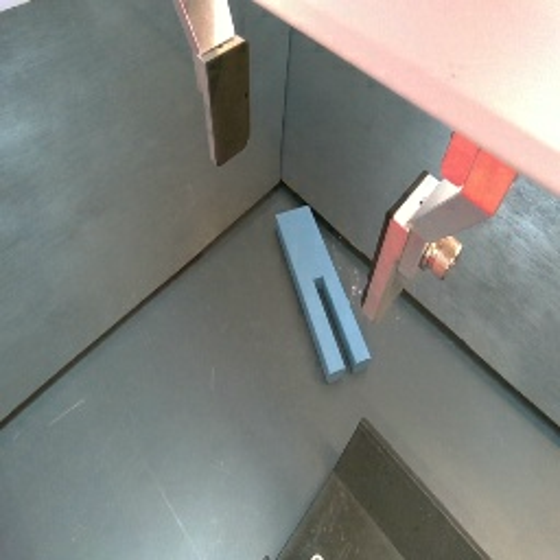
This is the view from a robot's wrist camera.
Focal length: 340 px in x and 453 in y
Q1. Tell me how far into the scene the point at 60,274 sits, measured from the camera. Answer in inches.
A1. Approximately 12in

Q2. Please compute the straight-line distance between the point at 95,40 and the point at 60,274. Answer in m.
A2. Approximately 0.16m

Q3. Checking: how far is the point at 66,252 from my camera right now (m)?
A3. Approximately 0.30m

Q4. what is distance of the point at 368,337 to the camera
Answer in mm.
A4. Approximately 323mm

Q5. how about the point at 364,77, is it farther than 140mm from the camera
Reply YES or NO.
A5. YES

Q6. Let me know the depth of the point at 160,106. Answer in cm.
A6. Approximately 33cm

